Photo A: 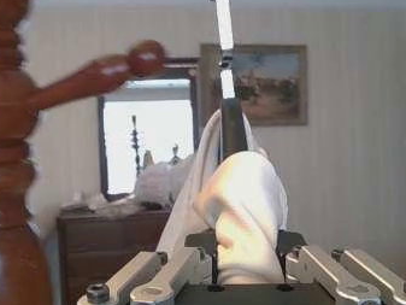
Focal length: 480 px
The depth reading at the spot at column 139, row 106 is eleven feet.
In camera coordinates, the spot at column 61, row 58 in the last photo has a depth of eleven feet.
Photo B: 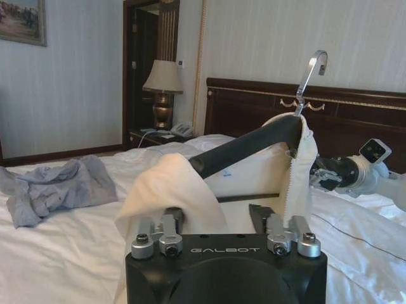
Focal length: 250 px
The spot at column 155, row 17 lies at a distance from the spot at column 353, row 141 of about ten feet.
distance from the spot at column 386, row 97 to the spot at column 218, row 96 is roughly four feet
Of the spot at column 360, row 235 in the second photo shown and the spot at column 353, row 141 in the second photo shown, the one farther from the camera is the spot at column 353, row 141 in the second photo shown.
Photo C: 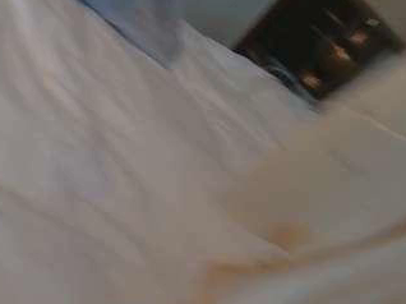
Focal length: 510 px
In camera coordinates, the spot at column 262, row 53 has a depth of eight feet.
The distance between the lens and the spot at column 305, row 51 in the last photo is twelve feet.
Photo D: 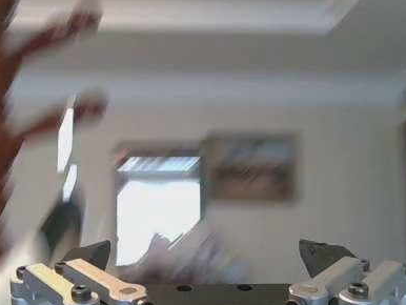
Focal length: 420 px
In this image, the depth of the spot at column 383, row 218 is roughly twelve feet.
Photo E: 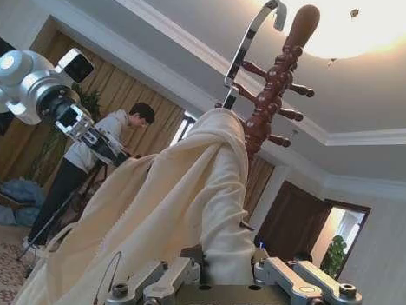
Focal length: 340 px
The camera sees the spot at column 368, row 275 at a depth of thirteen feet.
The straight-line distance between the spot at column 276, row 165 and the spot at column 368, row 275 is seven feet.
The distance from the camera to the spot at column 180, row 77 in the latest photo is fifteen feet.
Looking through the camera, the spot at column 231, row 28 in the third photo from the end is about thirteen feet away.
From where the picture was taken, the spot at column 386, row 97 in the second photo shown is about five feet away.
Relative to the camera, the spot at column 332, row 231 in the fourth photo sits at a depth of twelve feet.
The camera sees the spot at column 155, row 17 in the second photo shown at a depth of twelve feet.
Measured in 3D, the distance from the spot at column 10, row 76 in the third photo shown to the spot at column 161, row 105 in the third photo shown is one foot.
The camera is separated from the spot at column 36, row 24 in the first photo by eleven feet.
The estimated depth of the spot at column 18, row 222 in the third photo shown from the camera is one foot.
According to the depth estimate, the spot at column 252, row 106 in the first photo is twelve feet from the camera.
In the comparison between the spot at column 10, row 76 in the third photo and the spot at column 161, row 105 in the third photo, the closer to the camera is the spot at column 10, row 76 in the third photo.
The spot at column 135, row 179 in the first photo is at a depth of eleven feet.
